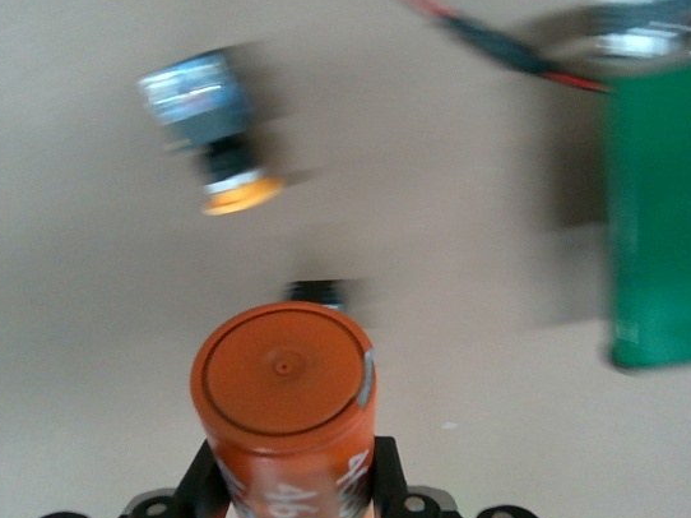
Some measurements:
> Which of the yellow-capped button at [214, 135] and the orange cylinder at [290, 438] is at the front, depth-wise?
The orange cylinder, I think.
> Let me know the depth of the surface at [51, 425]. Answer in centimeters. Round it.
It's about 41 cm away.
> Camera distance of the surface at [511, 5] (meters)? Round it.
Roughly 0.24 m from the viewpoint.
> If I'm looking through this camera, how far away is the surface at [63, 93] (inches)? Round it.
It's roughly 11 in from the lens.
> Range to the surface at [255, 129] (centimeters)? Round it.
Approximately 28 cm.
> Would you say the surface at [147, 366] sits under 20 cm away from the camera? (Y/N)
N.
